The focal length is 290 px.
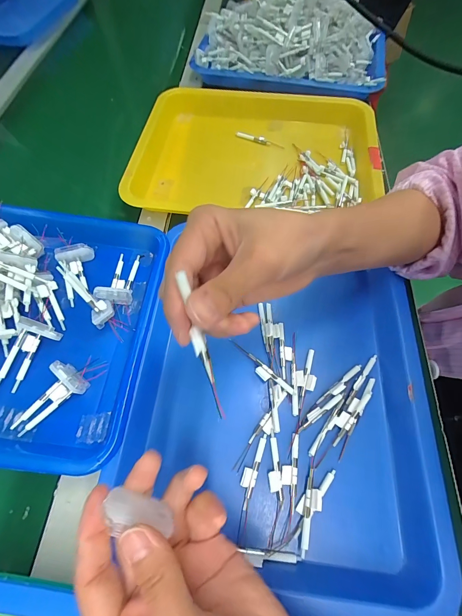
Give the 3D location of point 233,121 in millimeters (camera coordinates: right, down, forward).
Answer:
(5, -307, 482)

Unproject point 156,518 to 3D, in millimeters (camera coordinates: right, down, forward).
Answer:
(-39, 110, 152)

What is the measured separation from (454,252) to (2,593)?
417 mm

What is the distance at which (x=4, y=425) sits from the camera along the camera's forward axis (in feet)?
0.83

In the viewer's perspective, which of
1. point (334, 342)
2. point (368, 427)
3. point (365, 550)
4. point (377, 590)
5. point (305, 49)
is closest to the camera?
point (377, 590)

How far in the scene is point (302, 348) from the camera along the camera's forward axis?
300 millimetres

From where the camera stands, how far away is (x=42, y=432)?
0.25 meters

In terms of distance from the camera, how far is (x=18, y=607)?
0.602ft

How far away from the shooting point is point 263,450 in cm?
25.7

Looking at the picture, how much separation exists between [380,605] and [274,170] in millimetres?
501

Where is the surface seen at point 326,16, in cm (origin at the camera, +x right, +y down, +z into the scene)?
(15.6, -47.7, 47.9)

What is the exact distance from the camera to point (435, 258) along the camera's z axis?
263 mm

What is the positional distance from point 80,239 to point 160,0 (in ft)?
3.26

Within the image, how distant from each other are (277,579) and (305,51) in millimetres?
663

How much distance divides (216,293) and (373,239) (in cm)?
14.6

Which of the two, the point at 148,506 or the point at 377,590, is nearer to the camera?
the point at 148,506

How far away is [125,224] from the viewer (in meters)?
0.33

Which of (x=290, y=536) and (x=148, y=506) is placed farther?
(x=290, y=536)

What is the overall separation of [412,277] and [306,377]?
0.479 ft

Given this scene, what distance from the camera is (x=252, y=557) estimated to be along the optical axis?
221mm

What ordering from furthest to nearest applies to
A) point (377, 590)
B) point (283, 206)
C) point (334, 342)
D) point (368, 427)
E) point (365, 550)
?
point (283, 206) → point (334, 342) → point (368, 427) → point (365, 550) → point (377, 590)

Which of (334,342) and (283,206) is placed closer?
(334,342)

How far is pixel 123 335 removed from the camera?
11.69 inches
